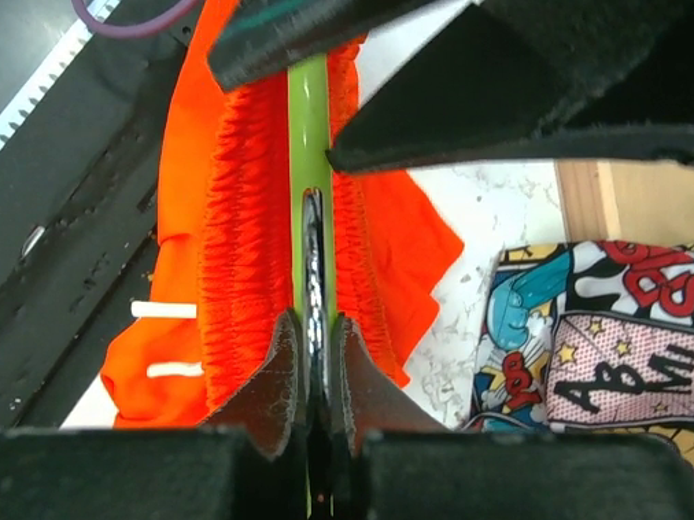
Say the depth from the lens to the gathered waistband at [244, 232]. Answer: 8.4 in.
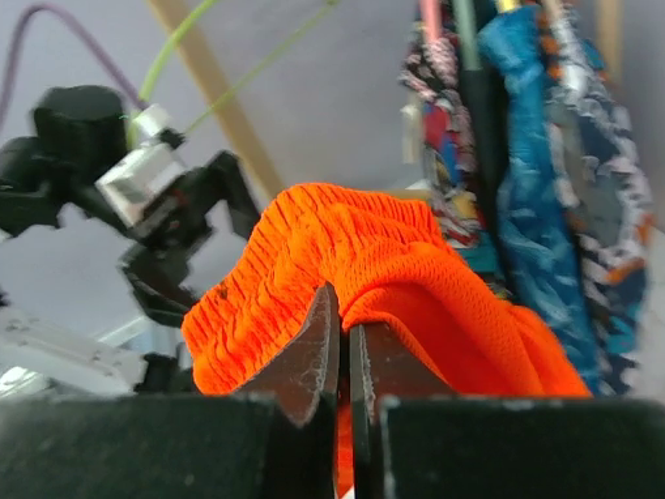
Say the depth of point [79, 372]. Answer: 26.5 in.
